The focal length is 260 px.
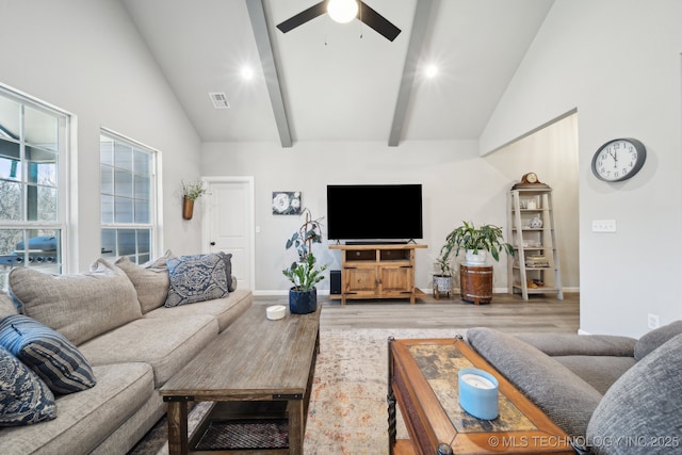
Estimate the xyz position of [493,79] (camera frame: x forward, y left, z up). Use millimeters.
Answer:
(3586, -2075, 2010)

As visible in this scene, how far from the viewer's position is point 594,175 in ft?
8.00

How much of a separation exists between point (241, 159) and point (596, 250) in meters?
4.72

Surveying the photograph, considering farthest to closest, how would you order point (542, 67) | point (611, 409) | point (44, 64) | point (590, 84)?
point (542, 67), point (590, 84), point (44, 64), point (611, 409)

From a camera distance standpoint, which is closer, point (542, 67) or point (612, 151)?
point (612, 151)

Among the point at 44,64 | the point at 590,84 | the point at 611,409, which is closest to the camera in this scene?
the point at 611,409

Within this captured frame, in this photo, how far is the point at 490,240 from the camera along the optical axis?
387 cm

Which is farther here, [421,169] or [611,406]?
[421,169]

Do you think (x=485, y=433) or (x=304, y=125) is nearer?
(x=485, y=433)

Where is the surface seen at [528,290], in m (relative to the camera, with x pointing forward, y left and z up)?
(4.04, -2.86, -0.96)

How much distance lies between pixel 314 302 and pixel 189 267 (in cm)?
129

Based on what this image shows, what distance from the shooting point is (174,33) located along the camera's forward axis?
3086 mm

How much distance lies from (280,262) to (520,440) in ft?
13.3

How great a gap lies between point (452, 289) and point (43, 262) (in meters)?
4.86

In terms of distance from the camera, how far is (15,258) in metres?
2.00

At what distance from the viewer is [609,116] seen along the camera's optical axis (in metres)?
2.31

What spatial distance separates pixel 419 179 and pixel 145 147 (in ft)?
12.9

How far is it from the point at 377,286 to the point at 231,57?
11.8ft

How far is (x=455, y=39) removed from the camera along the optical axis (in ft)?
10.4

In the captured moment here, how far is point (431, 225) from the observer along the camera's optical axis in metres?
4.46

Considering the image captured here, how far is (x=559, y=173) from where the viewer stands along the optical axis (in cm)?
449

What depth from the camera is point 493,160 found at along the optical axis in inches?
177

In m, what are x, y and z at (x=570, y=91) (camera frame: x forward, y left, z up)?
(2.67, -2.32, 1.38)
